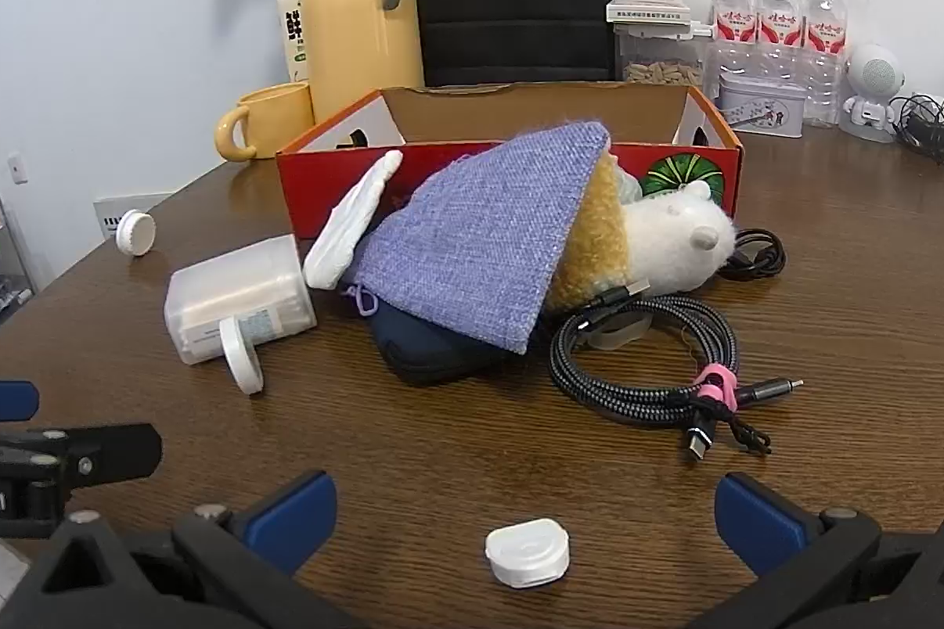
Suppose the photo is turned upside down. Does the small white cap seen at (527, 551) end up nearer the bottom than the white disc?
no
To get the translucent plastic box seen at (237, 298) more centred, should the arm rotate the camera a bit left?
yes
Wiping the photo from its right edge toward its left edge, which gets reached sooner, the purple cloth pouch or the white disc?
the purple cloth pouch
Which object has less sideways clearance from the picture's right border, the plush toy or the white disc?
the plush toy
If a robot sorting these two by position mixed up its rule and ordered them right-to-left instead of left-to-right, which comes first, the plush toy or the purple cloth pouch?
the plush toy
